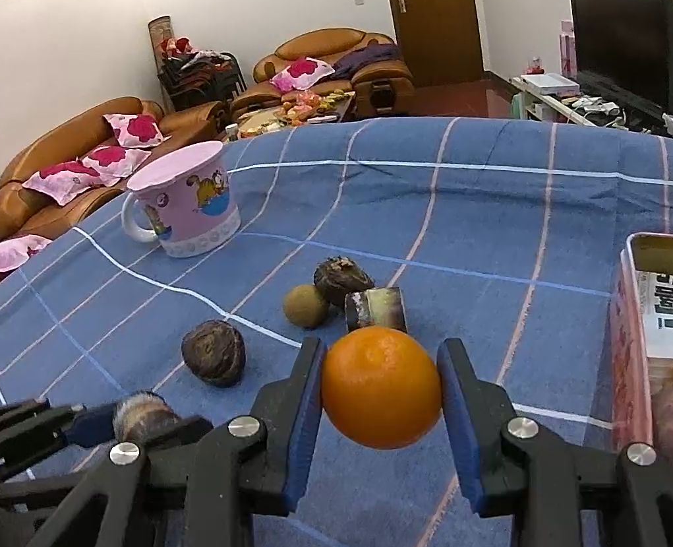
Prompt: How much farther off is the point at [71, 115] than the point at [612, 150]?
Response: 253.5 centimetres.

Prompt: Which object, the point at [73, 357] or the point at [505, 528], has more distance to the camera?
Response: The point at [73, 357].

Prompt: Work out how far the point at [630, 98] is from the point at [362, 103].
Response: 222.4 centimetres.

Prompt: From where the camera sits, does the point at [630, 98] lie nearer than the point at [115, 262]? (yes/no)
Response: No.

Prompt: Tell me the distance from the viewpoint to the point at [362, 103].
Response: 306.5 centimetres.

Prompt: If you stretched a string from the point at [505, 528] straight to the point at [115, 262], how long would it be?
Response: 41.7 centimetres.

